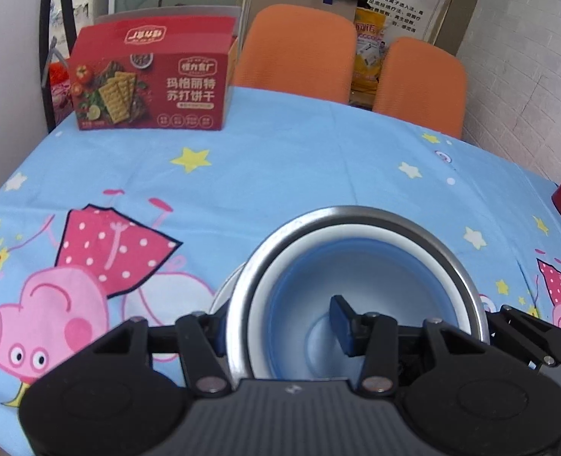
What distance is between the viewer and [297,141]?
35.8cm

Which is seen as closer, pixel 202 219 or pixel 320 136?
pixel 202 219

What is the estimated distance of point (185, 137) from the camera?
33.1 centimetres

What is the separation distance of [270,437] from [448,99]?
108.5 centimetres

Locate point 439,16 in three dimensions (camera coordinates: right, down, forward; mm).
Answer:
(729, -1008, 893)

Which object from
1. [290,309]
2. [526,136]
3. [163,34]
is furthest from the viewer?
[526,136]

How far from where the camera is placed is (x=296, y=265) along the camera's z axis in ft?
0.434

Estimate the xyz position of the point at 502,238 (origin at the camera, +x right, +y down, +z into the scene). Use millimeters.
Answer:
(307, 13, 304)

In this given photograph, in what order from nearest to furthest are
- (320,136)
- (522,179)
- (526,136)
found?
1. (320,136)
2. (522,179)
3. (526,136)

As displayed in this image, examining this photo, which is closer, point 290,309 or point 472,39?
point 290,309

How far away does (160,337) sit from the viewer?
8.9 centimetres

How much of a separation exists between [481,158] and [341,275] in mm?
519

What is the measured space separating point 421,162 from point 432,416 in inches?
16.31

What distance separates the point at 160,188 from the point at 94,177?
8.9 centimetres

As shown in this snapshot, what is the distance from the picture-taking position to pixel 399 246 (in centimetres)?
14.3

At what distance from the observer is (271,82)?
0.805 meters

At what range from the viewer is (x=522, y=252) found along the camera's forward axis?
295mm

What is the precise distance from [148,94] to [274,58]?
1.972 ft

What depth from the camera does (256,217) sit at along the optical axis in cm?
25.8

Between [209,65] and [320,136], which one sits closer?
[209,65]

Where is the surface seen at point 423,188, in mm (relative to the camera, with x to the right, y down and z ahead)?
(191, -54, 342)

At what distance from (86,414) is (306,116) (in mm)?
435

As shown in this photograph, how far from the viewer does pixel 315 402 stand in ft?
0.173
